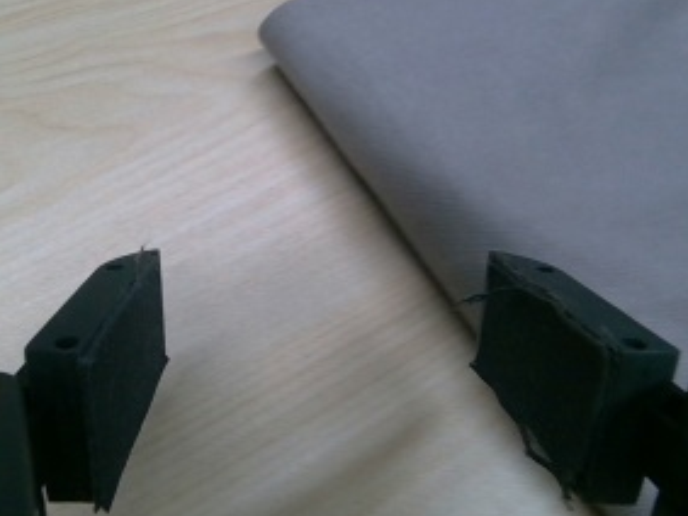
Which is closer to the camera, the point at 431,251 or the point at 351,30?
the point at 431,251

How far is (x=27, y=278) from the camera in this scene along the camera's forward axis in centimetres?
11.0

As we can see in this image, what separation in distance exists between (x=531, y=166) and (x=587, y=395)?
0.262ft

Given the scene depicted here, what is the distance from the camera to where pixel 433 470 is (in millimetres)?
113

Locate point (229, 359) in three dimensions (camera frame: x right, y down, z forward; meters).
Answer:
(-0.025, 0.022, 0.113)

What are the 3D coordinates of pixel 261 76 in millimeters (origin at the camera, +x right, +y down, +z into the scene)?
(-25, -54, 155)

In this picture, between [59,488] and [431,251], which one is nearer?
[59,488]

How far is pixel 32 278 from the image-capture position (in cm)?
11.1

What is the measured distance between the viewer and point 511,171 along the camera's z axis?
13.8cm

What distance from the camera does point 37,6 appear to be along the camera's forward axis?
0.491 ft

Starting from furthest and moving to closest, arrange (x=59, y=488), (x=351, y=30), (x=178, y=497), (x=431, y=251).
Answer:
(x=351, y=30) > (x=431, y=251) > (x=178, y=497) > (x=59, y=488)

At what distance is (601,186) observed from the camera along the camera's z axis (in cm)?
14.3

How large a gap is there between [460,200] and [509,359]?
0.133 ft

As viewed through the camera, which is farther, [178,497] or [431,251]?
[431,251]

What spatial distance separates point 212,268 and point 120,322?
0.054 meters

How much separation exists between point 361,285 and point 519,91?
0.075 metres

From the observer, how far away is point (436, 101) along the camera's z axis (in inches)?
5.82

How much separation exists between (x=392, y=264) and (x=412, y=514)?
5.7cm

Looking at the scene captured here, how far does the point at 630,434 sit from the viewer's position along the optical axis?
7.4 centimetres

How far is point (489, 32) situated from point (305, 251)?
0.094 meters

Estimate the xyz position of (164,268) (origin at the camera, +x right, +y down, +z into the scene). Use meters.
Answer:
(-0.042, 0.003, 0.120)

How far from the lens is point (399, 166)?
135 millimetres

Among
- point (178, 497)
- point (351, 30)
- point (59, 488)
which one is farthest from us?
point (351, 30)
